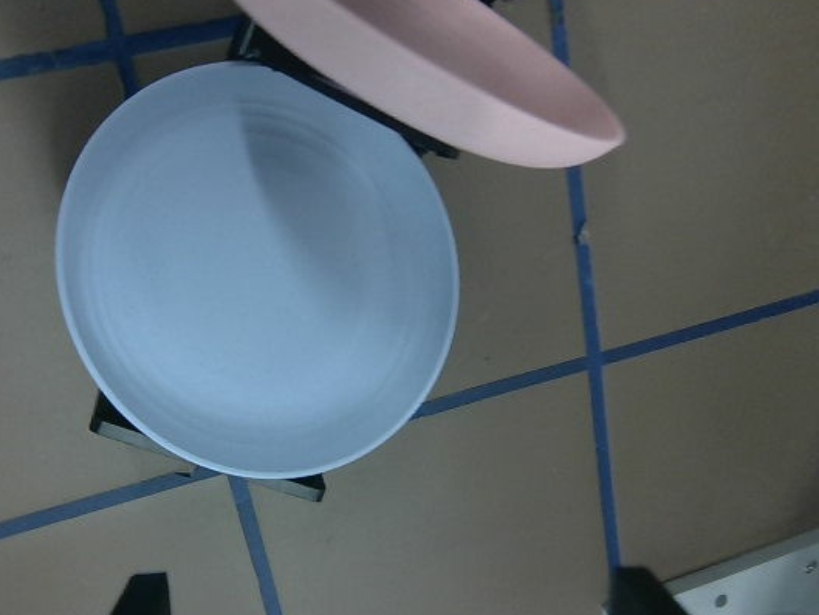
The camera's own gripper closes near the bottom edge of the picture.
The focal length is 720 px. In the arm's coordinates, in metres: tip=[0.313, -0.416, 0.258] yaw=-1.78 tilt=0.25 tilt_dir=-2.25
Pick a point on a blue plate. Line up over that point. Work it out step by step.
Blue plate: pixel (257, 290)
Going straight down, the gripper lands at: (257, 347)
Error right in the picture: about 0.002 m
Error up in the picture: about 0.029 m
Picture right, in the arm's axes = (cos(yaw), sin(yaw)) = (cos(-1.78), sin(-1.78)) = (-0.208, -0.978)
Picture up, in the arm's axes = (-sin(yaw), cos(yaw)) = (0.978, -0.208)
Move = error right * picture right + error up * picture up = 0.002 * (-0.208, -0.978) + 0.029 * (0.978, -0.208) = (0.028, -0.008) m
Target = tip + move = (0.313, -0.416) + (0.028, -0.008) = (0.341, -0.424) m
Distance to move = sqrt(0.028^2 + (-0.008)^2) = 0.029 m
Already lined up (within 0.02 m)? 0.029 >= 0.02, so no
